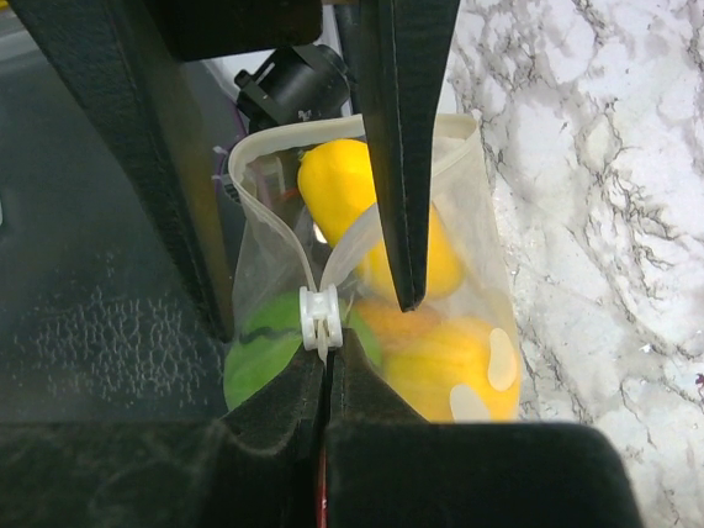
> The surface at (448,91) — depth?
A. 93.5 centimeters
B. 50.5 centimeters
B
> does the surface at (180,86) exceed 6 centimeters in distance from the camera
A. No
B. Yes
B
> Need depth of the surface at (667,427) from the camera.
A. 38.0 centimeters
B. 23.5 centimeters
A
